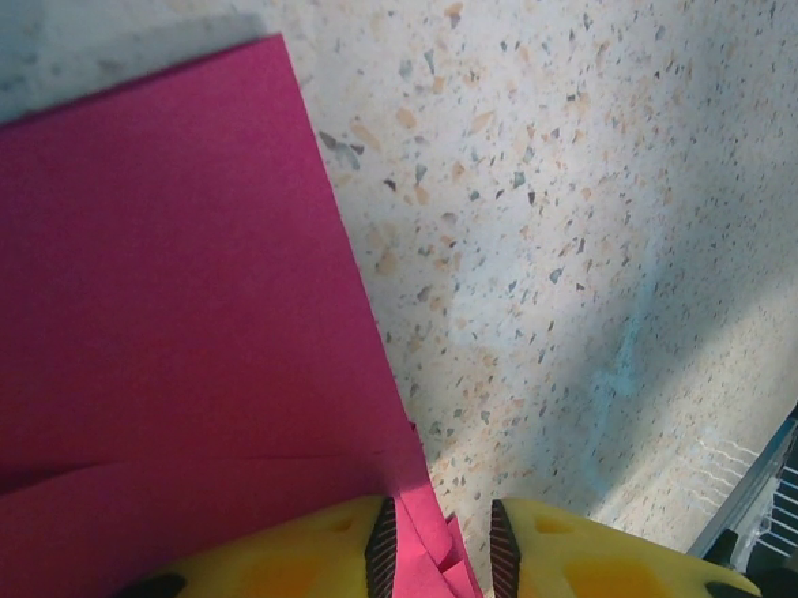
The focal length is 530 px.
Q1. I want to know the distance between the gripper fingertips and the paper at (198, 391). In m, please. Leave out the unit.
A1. 0.051

